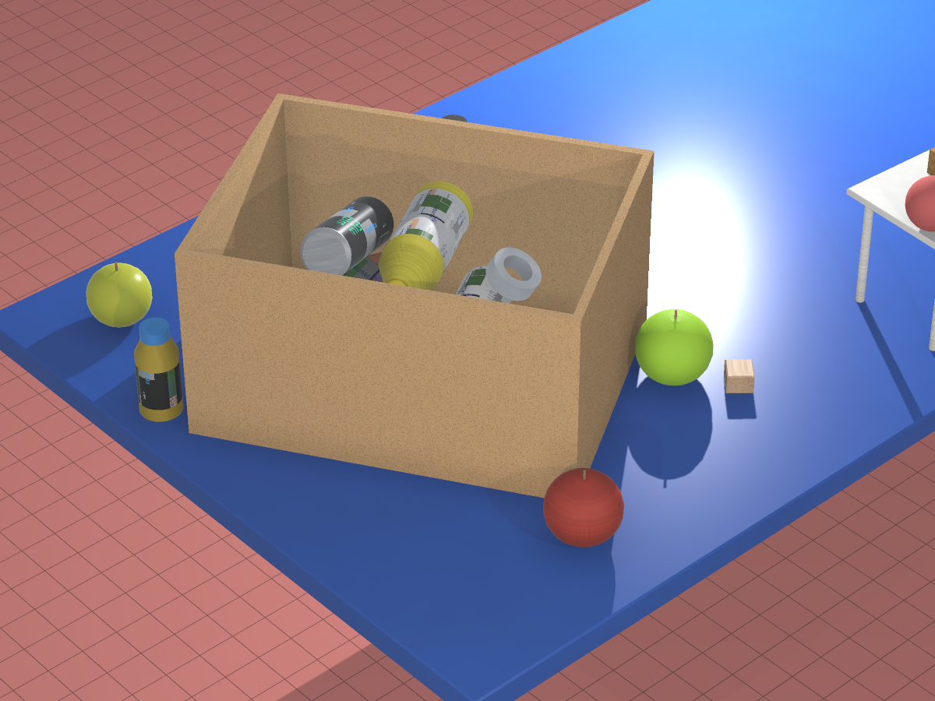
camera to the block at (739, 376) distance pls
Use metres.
2.81 metres

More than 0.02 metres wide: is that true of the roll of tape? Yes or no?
yes

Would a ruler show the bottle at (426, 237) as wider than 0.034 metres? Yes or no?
yes

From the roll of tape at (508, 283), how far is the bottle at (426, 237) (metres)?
0.09 metres

